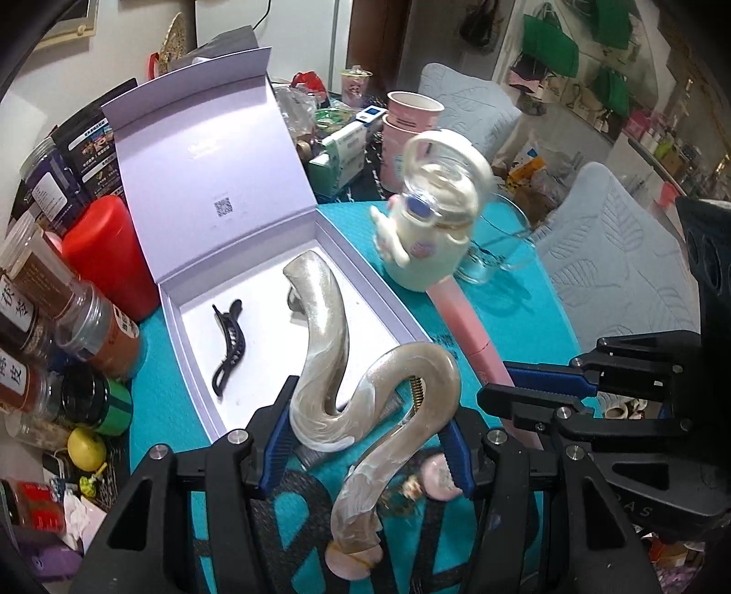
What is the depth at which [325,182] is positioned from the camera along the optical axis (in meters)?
0.406

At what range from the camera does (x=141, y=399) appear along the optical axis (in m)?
0.243

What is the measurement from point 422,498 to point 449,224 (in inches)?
10.77

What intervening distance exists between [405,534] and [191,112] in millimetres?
538

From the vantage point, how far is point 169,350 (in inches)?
10.96

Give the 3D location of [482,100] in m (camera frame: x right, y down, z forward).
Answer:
(0.295, -0.522, 0.511)

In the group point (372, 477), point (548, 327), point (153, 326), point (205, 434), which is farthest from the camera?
point (548, 327)

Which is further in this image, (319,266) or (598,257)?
(598,257)

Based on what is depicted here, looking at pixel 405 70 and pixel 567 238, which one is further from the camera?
pixel 405 70

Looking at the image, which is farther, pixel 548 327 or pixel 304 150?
pixel 304 150

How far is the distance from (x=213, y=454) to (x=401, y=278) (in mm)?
295

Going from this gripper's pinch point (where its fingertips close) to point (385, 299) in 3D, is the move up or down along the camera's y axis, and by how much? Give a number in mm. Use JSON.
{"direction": "up", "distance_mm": 46}

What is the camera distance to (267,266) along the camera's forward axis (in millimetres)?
348

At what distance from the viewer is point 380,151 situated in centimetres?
54.9

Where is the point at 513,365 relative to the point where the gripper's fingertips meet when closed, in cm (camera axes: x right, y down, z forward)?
(8.1, -0.4, 0.4)

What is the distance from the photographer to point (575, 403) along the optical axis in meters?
0.092

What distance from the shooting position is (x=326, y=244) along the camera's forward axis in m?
0.358

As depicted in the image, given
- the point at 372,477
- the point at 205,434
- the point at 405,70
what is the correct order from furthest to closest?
1. the point at 405,70
2. the point at 205,434
3. the point at 372,477

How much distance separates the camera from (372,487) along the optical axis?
8.3 centimetres

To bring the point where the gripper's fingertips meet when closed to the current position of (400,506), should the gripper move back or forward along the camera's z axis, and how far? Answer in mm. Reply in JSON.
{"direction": "forward", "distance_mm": 79}

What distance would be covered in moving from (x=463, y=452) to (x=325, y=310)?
0.223ft

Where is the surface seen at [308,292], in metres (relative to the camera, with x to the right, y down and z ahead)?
(-0.021, -0.007, 0.106)

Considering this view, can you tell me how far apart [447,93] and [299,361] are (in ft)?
2.601

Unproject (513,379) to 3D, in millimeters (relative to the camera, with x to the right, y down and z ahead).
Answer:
(80, 38, 132)

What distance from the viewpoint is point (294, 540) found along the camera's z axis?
19.7 cm

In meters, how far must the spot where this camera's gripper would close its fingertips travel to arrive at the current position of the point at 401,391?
0.172

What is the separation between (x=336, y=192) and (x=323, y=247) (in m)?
0.129
